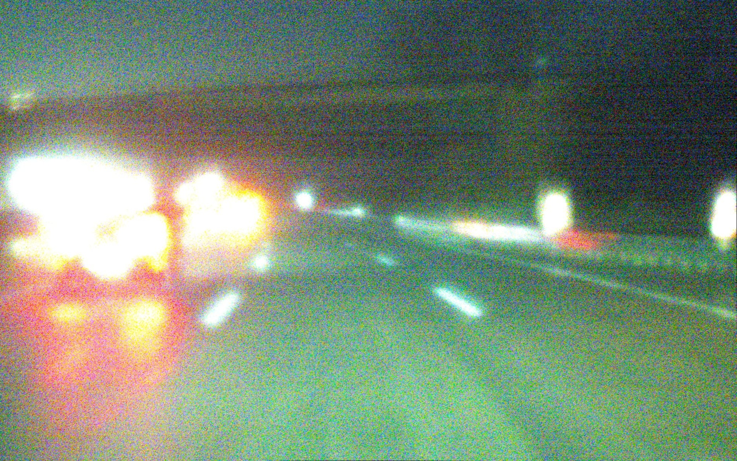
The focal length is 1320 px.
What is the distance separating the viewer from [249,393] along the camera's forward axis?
36.6 feet

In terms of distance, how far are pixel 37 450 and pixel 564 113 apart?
167 feet

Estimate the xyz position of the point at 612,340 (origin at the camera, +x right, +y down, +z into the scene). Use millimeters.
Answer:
(2942, 1354, 15672)

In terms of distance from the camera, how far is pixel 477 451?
27.5ft

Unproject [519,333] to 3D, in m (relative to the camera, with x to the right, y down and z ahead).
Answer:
(1.97, 1.37, 16.91)

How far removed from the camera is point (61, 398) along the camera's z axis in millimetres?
10585

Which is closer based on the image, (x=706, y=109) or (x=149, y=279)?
(x=149, y=279)

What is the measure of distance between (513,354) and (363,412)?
408 cm

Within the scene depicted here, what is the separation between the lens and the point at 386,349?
46.8 ft

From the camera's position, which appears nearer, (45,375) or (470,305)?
(45,375)

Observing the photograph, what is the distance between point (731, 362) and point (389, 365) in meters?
3.48

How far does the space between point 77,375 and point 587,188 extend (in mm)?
31553

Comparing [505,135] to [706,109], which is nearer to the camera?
[706,109]

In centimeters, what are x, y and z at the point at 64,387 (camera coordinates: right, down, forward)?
(-255, 136, 1114)

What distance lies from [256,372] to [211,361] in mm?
1135

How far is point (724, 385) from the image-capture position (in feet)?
38.6

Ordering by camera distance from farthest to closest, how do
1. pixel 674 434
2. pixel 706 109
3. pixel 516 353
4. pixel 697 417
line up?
pixel 706 109, pixel 516 353, pixel 697 417, pixel 674 434

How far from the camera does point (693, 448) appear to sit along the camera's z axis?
8245 millimetres

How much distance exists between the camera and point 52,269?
69.0 ft

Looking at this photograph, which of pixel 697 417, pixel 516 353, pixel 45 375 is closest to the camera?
pixel 697 417

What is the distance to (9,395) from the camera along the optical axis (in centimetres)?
1067

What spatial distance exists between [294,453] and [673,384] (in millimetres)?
4446

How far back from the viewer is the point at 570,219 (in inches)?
1656
